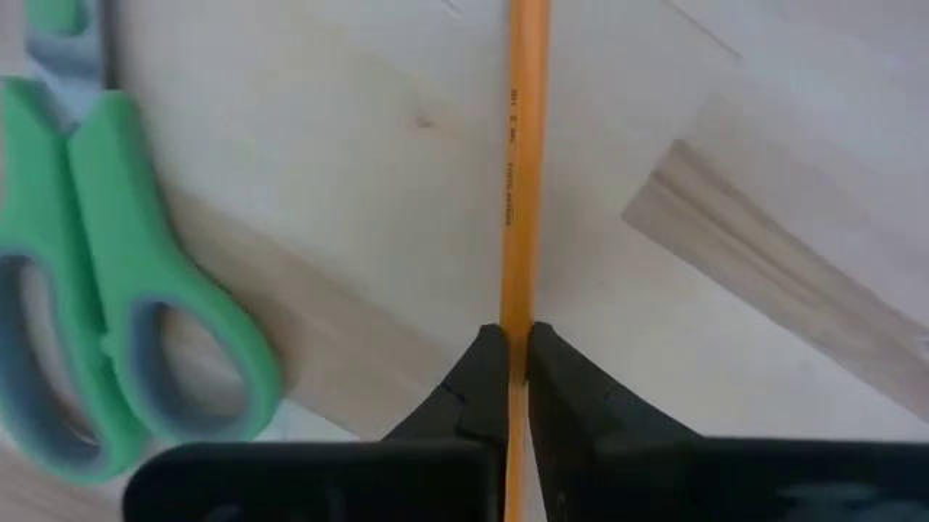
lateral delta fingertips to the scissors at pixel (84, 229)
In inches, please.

Best guess: 4.0 in to the left.

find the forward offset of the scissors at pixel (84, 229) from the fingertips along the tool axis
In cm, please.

Roughly 1.1 cm.

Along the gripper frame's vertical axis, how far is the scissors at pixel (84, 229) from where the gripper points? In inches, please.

It's 1.0 in up in the gripper's frame.

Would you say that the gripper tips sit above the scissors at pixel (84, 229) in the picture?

No.

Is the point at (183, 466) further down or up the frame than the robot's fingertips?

In the frame, the point at (183, 466) appears further down.

